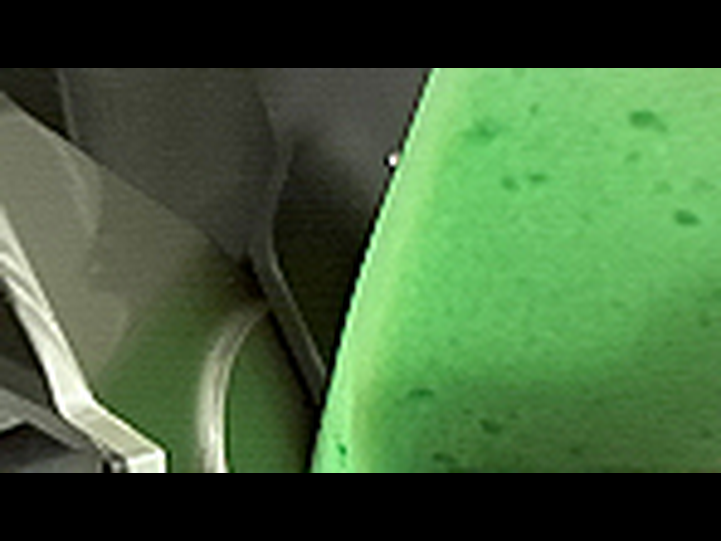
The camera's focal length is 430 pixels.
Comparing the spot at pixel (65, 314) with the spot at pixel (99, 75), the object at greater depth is the spot at pixel (99, 75).
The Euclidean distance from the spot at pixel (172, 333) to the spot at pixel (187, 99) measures 18.2cm.
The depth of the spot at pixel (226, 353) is 13.8cm.
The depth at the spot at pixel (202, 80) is 25.0cm.
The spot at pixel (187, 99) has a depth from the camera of 25.7cm.
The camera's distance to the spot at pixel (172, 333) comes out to 13.0cm.
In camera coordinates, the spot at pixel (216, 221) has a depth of 24.6cm.
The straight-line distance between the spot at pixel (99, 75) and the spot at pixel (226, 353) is 27.6cm.
